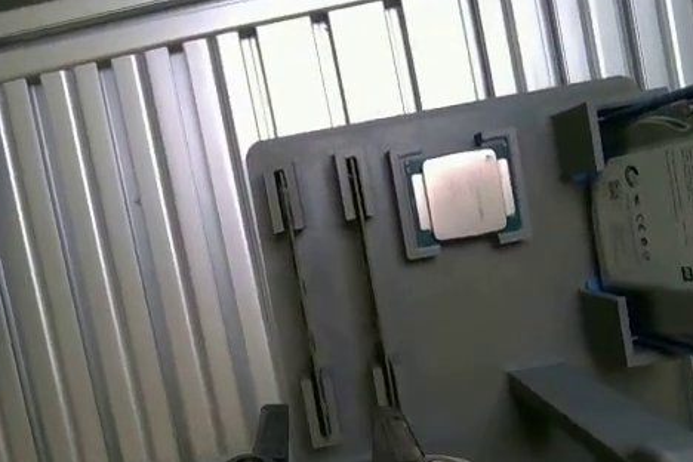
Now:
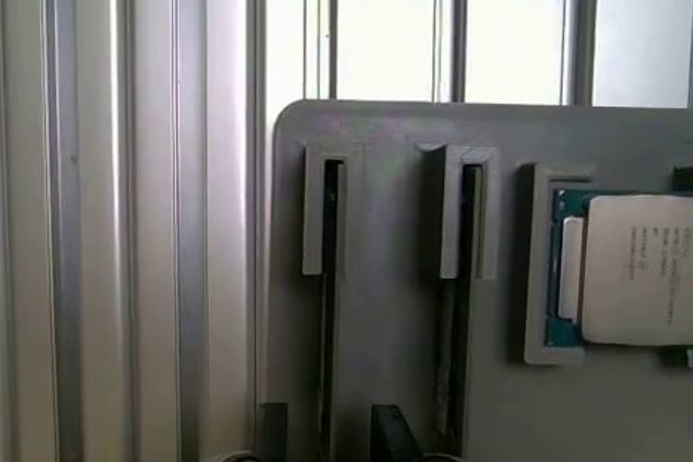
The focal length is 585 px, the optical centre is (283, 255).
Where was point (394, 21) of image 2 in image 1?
[301, 87]
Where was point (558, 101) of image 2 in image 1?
[403, 111]
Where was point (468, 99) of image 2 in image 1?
[352, 122]
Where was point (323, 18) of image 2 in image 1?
[261, 94]
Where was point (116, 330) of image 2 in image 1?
[180, 293]
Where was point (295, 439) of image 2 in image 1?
[294, 332]
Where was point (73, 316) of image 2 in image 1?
[154, 290]
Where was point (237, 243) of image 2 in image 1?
[239, 229]
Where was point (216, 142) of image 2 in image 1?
[216, 175]
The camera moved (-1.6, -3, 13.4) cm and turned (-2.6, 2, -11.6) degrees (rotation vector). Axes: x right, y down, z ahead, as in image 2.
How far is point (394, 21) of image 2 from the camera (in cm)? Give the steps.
Match in image 1: (301, 87)
Lens distortion: small
Corrected for the turn = (301, 87) rotated by (2.6, -2, 11.6) degrees = (317, 63)
Shift in x = 317 − 394 = -77 px
Pixels from centre = 317 − 283 = 34 px
Depth = (focal length × move right − pixels from centre × move ahead) ÷ shift = (585 × (-1.6) − 34 × 13.4) ÷ (-77) = (-936 − 455.6) ÷ (-77) = -1391.6 ÷ (-77) = 18.1 cm
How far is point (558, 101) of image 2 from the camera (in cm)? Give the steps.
Match in image 1: (403, 111)
Lens distortion: small
Corrected for the turn = (403, 111) rotated by (2.6, -2, 11.6) degrees = (412, 109)
Shift in x = 412 − 558 = -146 px
Pixels from centre = 412 − 283 = 129 px
Depth = (focal length × move right − pixels from centre × move ahead) ÷ shift = (585 × (-1.6) − 129 × 13.4) ÷ (-146) = (-936 − 1728.6) ÷ (-146) = -2664.6 ÷ (-146) = 18.3 cm
